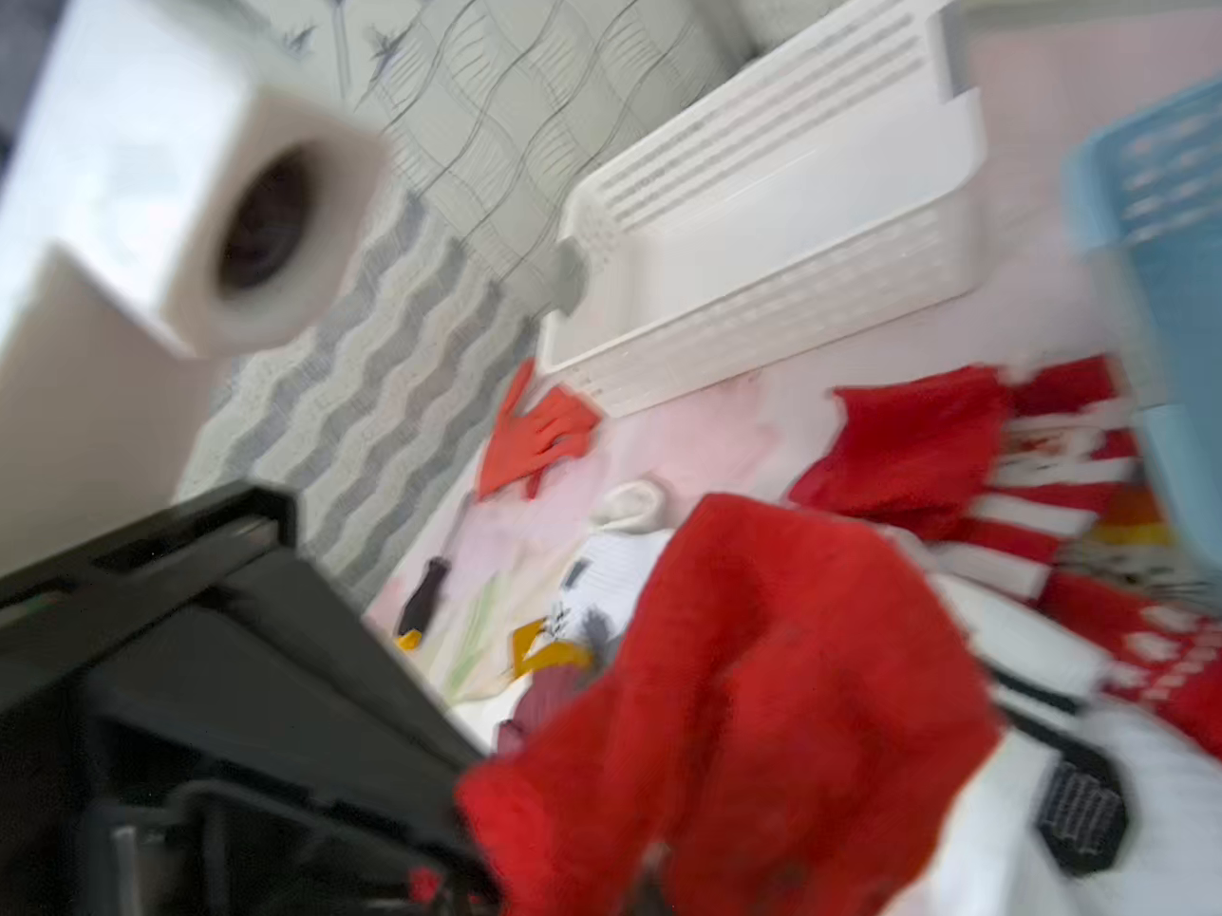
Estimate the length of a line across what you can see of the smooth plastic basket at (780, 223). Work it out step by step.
True size: about 30.7 cm
Opposite edges: (564, 268), (979, 118)
Size in the image = sqrt((979 - 564)^2 + (268 - 118)^2) = 441 px
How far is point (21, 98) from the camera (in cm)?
6.2
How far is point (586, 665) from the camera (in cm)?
39.0
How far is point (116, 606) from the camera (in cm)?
9.7
